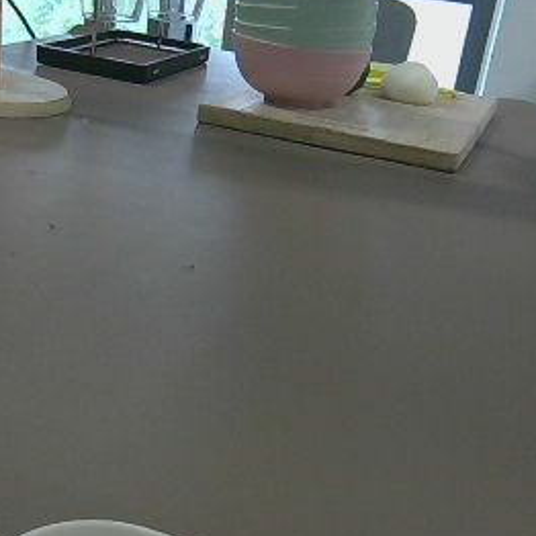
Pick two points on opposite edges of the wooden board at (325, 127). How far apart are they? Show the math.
True size ≈ 24.6 cm
Edge pixels: (209, 123), (478, 133)
Size in the image = √((478 - 209)² + (133 - 123)²) = 269 px
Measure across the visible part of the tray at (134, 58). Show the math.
True size ≈ 17.1 cm
Edge pixels: (42, 43), (194, 66)
Size in the image = √((194 - 42)² + (66 - 43)²) = 154 px
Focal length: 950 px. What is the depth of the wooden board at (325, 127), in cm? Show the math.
Distance = focal length × true size / size in the image = 950 × 24.6 / 269 = 86.9 cm
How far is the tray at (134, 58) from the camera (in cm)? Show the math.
Distance = focal length × true size / size in the image = 950 × 17.1 / 154 = 105.5 cm
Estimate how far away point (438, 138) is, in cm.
83.1
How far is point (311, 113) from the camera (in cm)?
87.1
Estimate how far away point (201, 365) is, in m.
0.419
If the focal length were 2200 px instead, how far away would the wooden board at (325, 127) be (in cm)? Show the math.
Distance = focal length × true size / size in the image = 2200 × 24.6 / 269 = 201.2 cm
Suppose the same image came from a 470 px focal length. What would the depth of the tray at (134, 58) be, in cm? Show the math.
Distance = focal length × true size / size in the image = 470 × 17.1 / 154 = 52.2 cm
